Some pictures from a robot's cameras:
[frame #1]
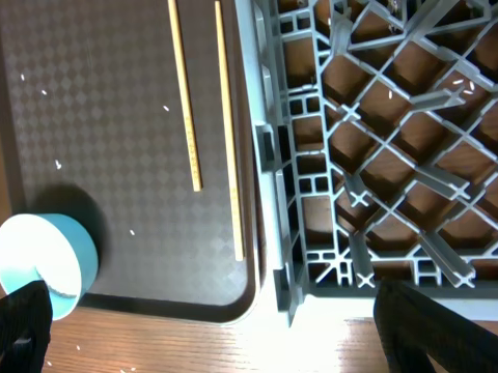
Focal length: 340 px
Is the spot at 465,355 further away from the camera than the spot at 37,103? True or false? false
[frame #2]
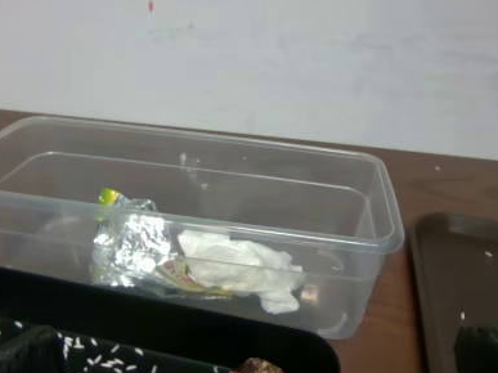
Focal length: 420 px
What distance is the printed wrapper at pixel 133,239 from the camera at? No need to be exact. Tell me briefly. Around 0.28 metres.
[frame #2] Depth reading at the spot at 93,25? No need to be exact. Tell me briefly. It's about 0.57 metres away.
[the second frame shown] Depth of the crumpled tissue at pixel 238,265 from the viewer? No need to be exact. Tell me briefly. 0.28 metres or so.
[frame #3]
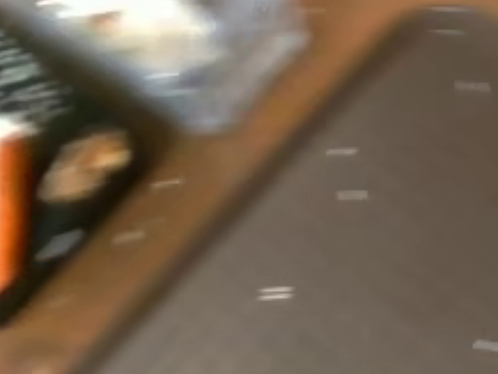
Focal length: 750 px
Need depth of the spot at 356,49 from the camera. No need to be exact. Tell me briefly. 0.55 metres, roughly.
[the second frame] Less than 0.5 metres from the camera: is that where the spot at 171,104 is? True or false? false
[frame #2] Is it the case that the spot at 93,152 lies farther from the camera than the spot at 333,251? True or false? true
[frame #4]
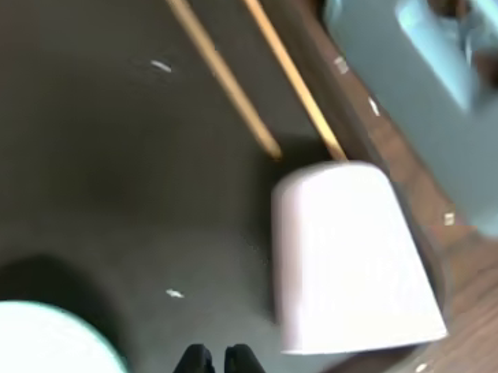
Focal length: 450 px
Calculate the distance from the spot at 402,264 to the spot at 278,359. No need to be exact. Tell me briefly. About 0.09 metres.
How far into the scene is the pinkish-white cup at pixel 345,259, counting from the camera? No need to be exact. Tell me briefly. The depth is 0.22 metres.
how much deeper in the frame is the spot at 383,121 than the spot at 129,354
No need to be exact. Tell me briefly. by 0.04 metres
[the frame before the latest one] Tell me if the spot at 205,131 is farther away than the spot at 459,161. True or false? true
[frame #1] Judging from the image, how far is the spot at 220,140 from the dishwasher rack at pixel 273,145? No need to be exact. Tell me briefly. It comes to 0.10 metres.
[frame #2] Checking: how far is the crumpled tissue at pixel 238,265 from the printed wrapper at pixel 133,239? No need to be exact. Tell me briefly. My estimate is 0.07 metres.
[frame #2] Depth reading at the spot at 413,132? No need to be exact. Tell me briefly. Looks like 0.59 metres.
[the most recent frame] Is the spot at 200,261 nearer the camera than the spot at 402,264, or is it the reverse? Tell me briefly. The spot at 402,264.
